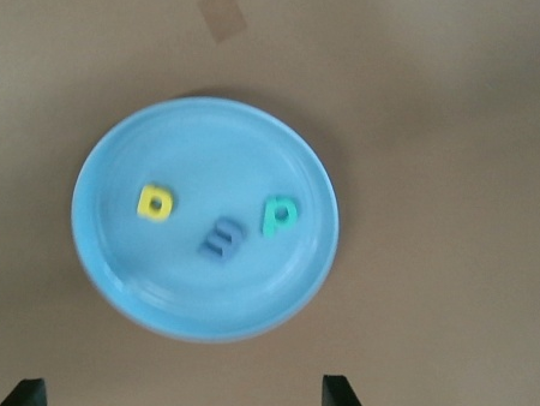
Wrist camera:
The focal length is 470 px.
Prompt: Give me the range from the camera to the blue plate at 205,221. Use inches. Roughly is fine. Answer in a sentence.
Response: The z-distance from the camera to the blue plate at 205,221 is 14in.

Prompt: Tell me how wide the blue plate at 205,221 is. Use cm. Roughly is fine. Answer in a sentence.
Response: The width of the blue plate at 205,221 is 20cm.

